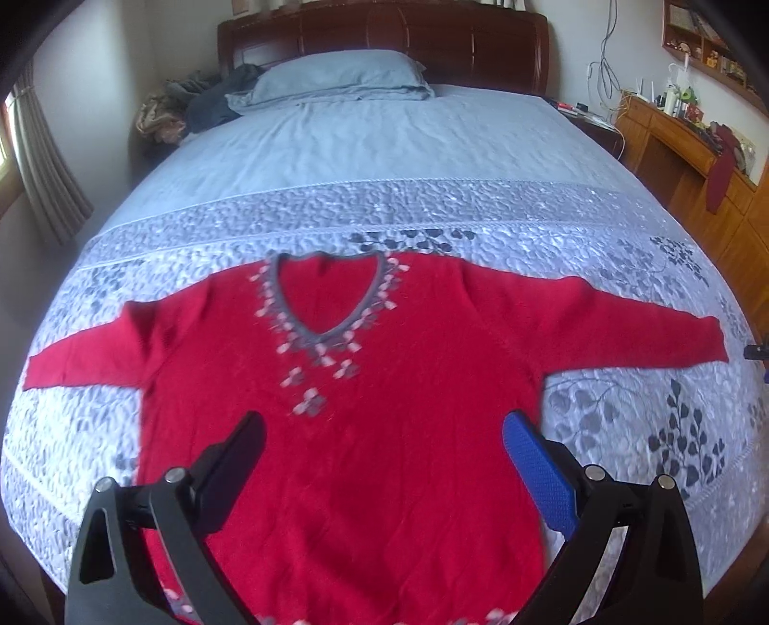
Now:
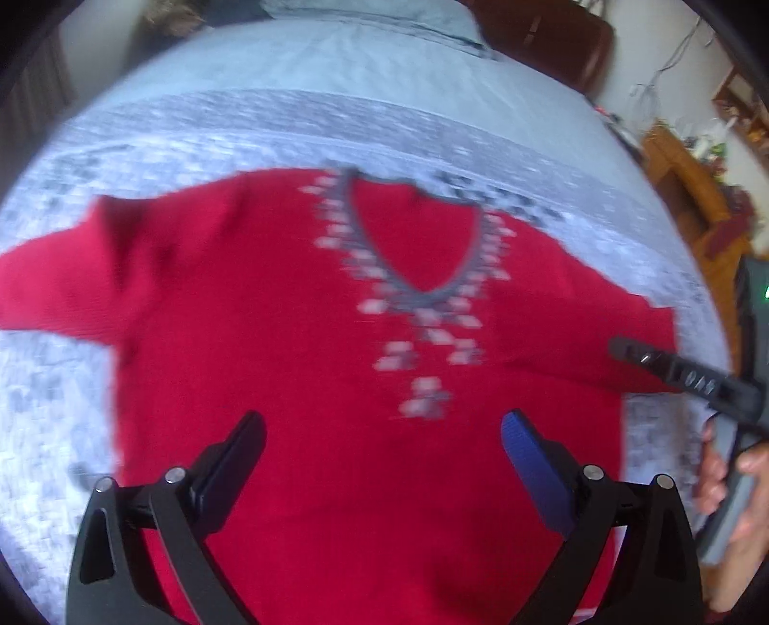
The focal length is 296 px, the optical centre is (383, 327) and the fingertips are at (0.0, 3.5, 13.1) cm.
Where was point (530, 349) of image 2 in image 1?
[406, 358]
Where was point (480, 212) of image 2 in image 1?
[383, 258]
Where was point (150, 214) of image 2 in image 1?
[160, 311]
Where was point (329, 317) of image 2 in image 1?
[257, 358]
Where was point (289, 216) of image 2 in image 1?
[239, 299]
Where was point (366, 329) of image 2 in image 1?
[278, 363]
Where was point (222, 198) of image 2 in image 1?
[200, 294]
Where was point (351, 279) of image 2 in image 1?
[274, 333]
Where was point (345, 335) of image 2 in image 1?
[265, 368]
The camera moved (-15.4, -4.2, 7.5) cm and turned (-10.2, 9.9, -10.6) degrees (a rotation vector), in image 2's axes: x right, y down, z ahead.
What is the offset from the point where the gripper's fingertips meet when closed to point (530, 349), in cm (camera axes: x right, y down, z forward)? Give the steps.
Same point in image 1: (406, 358)
Lens distortion: too large to triangulate
Estimated depth ≈ 23.0 cm
Right of the camera ≈ 12.5 cm
Down from the camera ≈ 1.9 cm
Offset = (right, down, depth) − fingertips = (12.5, 1.9, 23.0) − (0.0, 3.5, 13.1) = (12.5, -1.6, 9.9) cm
Would the fingertips close on that exact spot? no
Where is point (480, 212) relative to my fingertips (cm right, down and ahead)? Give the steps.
Same point in image 1: (383, 258)
Lens distortion: too large to triangulate
Estimated depth ≈ 29.9 cm
Right of the camera ≈ 10.8 cm
Down from the camera ≈ -12.8 cm
Offset = (right, down, depth) − fingertips = (10.8, -12.8, 29.9) − (0.0, 3.5, 13.1) = (10.8, -16.3, 16.8) cm
Would the fingertips close on that exact spot? no
